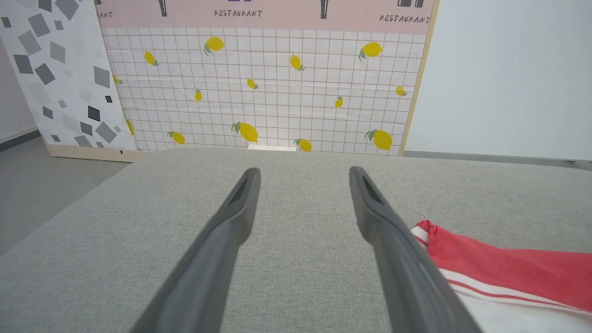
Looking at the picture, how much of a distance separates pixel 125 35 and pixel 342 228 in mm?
1103

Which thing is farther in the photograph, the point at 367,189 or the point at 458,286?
the point at 458,286

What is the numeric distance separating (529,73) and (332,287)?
137.5cm

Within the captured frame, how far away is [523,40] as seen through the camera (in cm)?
91.2

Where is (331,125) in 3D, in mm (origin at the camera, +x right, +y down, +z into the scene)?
(158, -146, 970)

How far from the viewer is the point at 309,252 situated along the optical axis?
0.249 metres

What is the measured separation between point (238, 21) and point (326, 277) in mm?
890

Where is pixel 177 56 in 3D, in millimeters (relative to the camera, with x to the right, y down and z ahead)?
(-469, -409, 888)

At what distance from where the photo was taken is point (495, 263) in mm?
216

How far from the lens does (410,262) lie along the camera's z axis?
0.062 meters

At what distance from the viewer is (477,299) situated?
0.194m

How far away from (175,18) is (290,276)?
984 millimetres

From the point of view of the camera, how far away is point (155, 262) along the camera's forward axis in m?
0.238

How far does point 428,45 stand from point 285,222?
0.871 meters

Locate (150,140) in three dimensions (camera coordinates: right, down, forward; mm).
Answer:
(-705, -88, 1086)

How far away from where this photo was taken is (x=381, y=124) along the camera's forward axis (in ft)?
3.115

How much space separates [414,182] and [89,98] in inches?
53.03

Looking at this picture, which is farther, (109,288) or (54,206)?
(54,206)

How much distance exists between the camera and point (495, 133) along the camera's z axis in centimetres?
110.5

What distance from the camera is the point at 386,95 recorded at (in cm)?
89.5

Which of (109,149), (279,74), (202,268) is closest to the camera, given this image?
(202,268)

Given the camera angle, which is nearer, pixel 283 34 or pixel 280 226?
pixel 280 226

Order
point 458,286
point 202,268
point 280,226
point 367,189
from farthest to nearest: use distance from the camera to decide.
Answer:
point 280,226 → point 458,286 → point 367,189 → point 202,268
